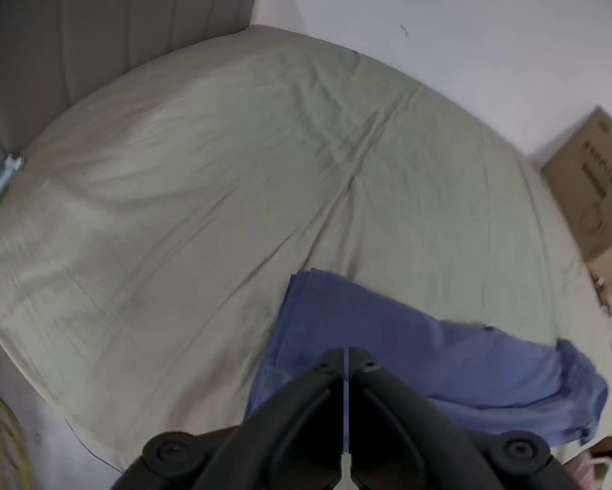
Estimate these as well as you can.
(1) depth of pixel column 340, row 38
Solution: 75.4 cm
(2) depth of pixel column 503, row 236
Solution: 37.0 cm
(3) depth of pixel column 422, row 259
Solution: 28.4 cm
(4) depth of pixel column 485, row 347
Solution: 22.9 cm
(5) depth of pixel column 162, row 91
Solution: 35.4 cm
